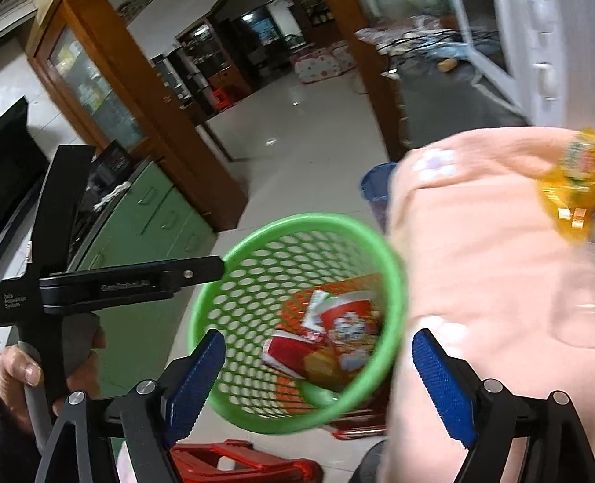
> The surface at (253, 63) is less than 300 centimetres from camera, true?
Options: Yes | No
No
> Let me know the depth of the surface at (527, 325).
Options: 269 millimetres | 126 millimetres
126 millimetres
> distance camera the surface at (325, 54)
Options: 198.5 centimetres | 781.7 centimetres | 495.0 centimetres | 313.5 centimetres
313.5 centimetres
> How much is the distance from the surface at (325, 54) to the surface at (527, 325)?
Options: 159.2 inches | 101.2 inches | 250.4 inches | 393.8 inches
159.2 inches
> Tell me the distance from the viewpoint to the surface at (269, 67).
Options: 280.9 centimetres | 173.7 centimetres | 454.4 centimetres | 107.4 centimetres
454.4 centimetres
